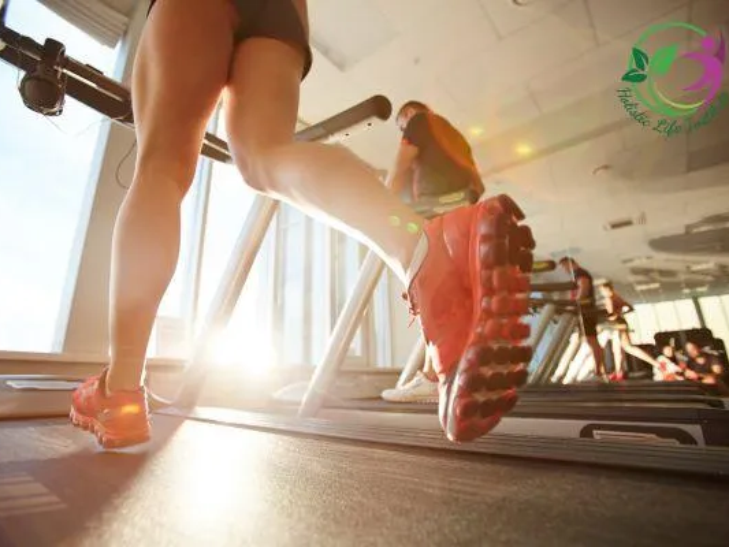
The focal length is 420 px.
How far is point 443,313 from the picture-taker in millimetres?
651

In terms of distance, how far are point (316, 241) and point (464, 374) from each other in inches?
178

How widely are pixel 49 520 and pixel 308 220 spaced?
15.0ft

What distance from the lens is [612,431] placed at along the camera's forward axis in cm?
112

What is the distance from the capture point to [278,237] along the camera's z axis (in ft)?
14.7

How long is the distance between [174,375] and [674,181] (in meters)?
7.30

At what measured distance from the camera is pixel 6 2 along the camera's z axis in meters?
0.91

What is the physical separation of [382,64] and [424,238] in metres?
3.81

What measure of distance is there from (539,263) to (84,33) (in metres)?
3.68

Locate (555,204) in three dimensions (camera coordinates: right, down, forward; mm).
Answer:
(3084, -1116, 6951)

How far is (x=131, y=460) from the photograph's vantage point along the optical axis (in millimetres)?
687

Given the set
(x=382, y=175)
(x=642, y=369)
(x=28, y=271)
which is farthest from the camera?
(x=642, y=369)

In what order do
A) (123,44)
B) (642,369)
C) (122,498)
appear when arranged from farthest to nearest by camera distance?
1. (642,369)
2. (123,44)
3. (122,498)

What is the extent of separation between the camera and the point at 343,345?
68.9 inches

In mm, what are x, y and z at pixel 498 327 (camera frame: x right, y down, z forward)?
(187, 76, 600)

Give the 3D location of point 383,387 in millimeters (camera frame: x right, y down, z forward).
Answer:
(169, 1037, 3832)

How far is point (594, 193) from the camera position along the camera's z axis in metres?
6.66

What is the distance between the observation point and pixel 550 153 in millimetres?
5540

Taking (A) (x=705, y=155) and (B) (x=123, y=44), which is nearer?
(B) (x=123, y=44)

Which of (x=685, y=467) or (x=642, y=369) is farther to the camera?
(x=642, y=369)

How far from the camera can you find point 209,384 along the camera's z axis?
7.79 ft

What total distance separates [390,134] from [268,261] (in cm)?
213

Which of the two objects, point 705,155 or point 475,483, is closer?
point 475,483
